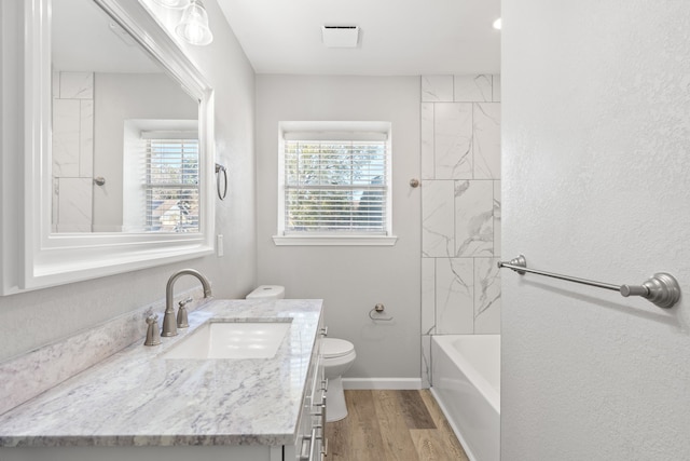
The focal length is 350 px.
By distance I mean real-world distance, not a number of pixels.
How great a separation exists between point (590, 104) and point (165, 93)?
4.51ft

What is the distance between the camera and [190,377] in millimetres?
852

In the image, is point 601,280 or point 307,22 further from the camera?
point 307,22

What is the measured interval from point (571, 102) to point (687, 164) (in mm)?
379

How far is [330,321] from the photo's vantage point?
277 centimetres

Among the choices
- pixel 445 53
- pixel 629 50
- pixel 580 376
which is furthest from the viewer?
pixel 445 53

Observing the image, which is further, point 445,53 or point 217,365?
point 445,53

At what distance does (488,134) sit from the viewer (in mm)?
2787

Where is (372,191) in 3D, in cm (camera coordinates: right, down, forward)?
(22, -32, 288)

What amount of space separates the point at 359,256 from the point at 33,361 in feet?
7.14

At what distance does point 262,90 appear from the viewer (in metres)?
2.77

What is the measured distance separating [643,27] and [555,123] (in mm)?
310

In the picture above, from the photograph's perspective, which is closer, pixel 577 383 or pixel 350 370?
pixel 577 383

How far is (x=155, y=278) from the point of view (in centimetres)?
129

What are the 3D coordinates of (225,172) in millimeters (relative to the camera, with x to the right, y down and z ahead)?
(-664, -324, 1965)

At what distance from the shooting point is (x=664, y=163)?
67cm

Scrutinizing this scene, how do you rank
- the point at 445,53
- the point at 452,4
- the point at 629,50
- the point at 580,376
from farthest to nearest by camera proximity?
the point at 445,53 → the point at 452,4 → the point at 580,376 → the point at 629,50

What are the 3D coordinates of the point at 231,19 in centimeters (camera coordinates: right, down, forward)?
(-67, -124, 207)

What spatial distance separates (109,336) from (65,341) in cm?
17

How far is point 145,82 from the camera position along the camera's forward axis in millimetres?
1190

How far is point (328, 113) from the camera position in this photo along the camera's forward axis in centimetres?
278

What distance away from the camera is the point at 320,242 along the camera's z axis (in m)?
2.77

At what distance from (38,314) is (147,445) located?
41 cm
